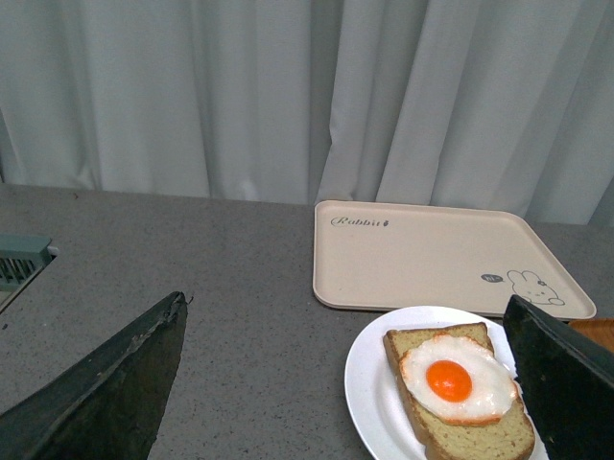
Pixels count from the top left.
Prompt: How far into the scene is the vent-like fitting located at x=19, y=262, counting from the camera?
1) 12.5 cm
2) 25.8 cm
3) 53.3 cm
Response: 3)

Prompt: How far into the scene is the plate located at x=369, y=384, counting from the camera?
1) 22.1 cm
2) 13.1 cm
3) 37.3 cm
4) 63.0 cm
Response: 3)

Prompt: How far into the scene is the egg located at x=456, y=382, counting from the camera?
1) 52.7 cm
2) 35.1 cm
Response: 2)

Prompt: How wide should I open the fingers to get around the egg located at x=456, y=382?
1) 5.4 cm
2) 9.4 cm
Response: 2)

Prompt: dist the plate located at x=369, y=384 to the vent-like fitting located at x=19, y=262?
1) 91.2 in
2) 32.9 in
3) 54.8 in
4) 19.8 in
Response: 4)

